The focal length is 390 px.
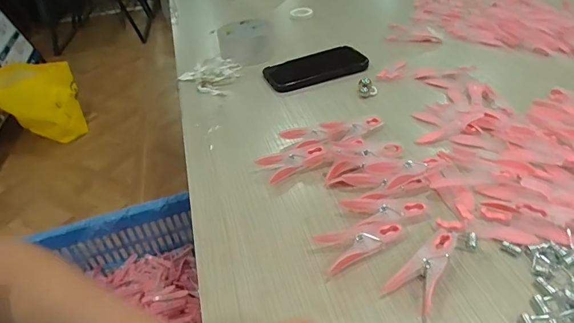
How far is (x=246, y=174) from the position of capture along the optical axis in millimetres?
411

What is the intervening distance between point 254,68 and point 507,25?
420 mm

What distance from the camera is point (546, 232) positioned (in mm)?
315

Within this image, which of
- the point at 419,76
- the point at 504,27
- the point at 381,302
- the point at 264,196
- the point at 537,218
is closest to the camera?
the point at 381,302

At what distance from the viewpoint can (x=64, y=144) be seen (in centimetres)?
154.9

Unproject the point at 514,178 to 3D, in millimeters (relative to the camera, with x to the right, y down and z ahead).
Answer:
(210, 16, 360)

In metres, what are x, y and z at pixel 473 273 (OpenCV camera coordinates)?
(0.143, 0.086, 0.299)

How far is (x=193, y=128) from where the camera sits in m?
0.482

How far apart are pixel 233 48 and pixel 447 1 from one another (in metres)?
0.463

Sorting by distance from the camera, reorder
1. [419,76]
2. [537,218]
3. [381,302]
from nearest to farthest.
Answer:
[381,302]
[537,218]
[419,76]

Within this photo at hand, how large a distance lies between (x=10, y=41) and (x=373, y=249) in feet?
6.671

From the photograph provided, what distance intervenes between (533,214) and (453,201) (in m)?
0.061

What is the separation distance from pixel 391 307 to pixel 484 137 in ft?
0.784

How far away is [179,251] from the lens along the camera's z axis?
912 millimetres

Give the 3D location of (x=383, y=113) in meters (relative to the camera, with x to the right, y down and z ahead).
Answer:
(0.124, -0.062, 0.502)

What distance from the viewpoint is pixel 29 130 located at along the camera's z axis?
1.538 meters

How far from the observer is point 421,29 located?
67.2cm

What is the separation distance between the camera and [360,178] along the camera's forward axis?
0.377 meters

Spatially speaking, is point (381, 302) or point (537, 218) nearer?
point (381, 302)

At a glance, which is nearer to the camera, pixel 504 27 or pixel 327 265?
pixel 327 265

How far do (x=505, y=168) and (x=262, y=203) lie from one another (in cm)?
23.5

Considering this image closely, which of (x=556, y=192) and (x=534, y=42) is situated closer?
(x=556, y=192)

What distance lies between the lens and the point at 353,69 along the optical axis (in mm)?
573
